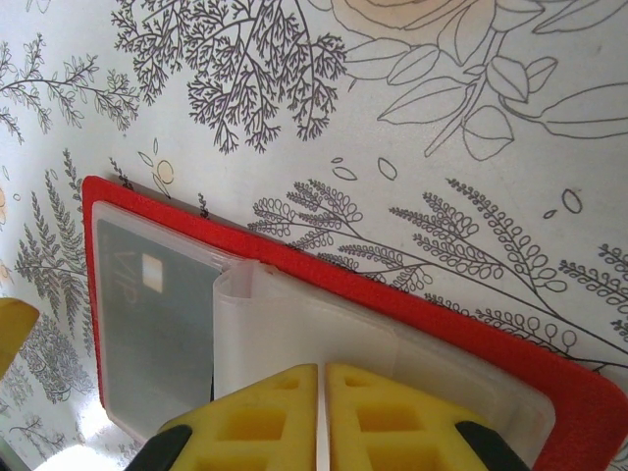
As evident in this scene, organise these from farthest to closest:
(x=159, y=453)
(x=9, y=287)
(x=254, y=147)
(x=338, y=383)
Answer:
(x=9, y=287)
(x=254, y=147)
(x=338, y=383)
(x=159, y=453)

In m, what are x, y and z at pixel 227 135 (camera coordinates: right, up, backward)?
(-0.024, 0.027, -0.103)

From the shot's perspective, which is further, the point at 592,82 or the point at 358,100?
the point at 358,100

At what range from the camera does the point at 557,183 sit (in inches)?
2.65

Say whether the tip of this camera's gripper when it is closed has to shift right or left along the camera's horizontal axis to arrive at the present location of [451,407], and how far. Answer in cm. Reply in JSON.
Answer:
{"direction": "right", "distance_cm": 2.3}

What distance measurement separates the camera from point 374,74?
0.08 m

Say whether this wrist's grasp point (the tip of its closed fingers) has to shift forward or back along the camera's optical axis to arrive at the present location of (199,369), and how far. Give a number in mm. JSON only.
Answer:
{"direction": "forward", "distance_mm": 26}

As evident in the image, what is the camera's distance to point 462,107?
7.2 centimetres

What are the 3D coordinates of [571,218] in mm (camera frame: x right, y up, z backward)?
(45, 3, -67)

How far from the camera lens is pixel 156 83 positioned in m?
0.11

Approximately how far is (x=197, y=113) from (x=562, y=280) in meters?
0.10

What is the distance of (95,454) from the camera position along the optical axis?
19.6 centimetres

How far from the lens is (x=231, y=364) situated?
110 millimetres

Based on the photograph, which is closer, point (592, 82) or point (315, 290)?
point (592, 82)

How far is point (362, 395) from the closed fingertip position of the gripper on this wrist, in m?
0.02

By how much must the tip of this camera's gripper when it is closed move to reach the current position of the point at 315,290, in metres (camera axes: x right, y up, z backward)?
(-0.002, 0.022, -0.002)

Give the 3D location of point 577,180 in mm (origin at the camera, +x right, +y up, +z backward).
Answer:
(45, 10, -66)

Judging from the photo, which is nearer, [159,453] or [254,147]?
[159,453]

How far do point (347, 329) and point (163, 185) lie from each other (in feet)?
0.24

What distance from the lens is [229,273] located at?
3.98 inches

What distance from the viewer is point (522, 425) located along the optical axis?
0.247 ft

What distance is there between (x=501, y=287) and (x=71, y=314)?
0.18 m

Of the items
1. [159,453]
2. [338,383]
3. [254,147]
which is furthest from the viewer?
[254,147]

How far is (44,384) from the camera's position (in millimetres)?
209

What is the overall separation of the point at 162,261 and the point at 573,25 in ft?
0.37
